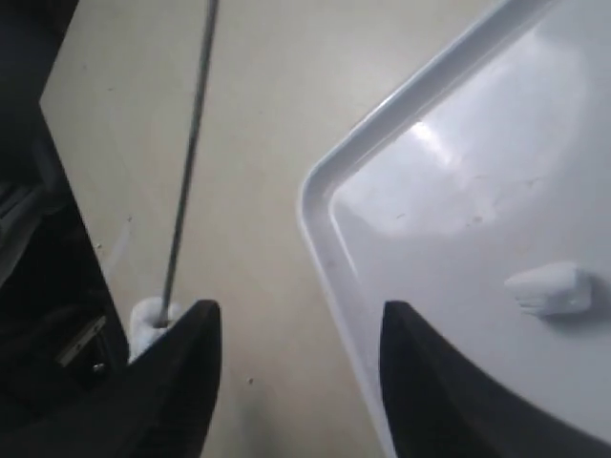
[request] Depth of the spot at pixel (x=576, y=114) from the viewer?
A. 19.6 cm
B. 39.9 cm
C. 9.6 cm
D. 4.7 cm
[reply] A
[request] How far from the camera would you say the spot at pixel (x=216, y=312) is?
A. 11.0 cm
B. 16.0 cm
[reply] A
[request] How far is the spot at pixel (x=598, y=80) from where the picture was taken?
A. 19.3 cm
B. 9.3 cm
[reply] A
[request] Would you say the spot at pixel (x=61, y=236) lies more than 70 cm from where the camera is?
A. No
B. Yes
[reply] B
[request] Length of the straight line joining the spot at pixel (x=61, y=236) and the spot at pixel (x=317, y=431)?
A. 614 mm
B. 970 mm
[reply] B
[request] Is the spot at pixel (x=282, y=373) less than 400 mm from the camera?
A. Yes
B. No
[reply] A
